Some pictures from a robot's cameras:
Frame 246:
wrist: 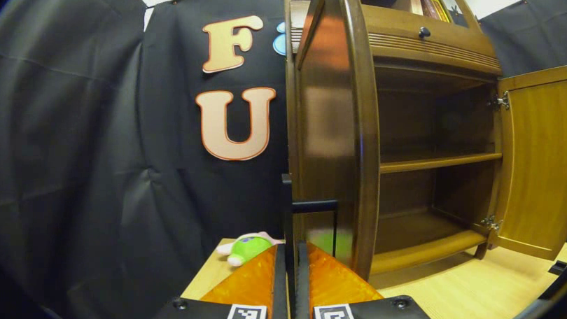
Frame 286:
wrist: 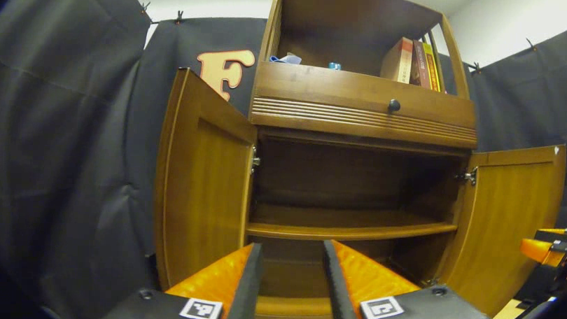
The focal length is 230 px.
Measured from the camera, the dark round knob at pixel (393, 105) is 35.8 cm away.
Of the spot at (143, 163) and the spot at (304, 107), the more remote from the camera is the spot at (143, 163).
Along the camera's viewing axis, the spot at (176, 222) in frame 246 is 83.5 cm out.
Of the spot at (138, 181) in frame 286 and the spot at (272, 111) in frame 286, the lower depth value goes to the spot at (272, 111) in frame 286.
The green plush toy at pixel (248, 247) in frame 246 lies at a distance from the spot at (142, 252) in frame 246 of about 51.3 cm.
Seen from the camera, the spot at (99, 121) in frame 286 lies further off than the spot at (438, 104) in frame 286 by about 23.9 cm.
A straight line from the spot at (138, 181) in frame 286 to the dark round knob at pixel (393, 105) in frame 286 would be 91.4 cm long.
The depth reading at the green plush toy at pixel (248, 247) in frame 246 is 55.9 cm.
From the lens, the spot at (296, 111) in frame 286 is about 36.2 cm away.
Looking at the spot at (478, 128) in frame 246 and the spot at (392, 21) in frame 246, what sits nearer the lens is the spot at (392, 21) in frame 246.
